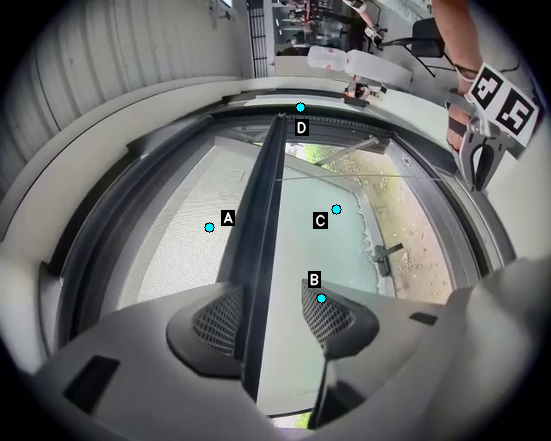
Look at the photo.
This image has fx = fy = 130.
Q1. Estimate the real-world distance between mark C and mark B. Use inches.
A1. 19.4

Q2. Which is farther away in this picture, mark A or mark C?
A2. mark C

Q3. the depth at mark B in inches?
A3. 3.1

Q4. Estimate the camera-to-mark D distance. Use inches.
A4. 15.4

